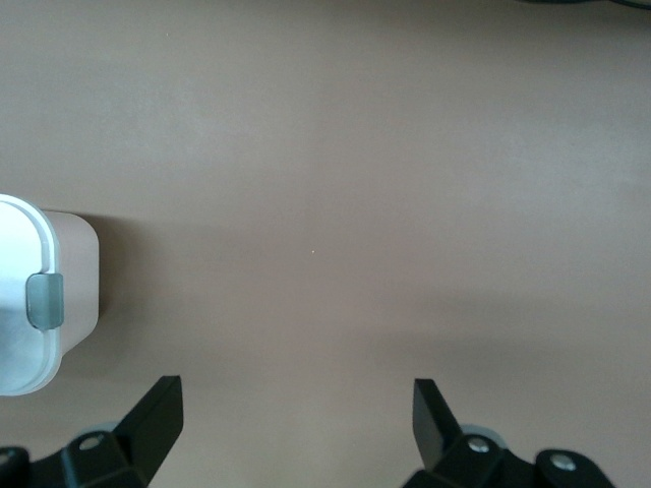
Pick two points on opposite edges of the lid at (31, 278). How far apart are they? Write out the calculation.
Real size ≈ 22.5 cm
Edge pixels: (31, 204), (31, 390)
Size in the image = 390 − 204 = 186 px
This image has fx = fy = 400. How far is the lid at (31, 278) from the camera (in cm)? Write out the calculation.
Depth = focal length × real size ÷ size in the image = 400 × 22.5 ÷ 186 = 48.4 cm
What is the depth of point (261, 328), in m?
0.612
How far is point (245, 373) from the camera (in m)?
0.621
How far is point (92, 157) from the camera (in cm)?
57.8
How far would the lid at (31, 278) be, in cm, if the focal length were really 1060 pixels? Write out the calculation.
Depth = focal length × real size ÷ size in the image = 1060 × 22.5 ÷ 186 = 128.2 cm
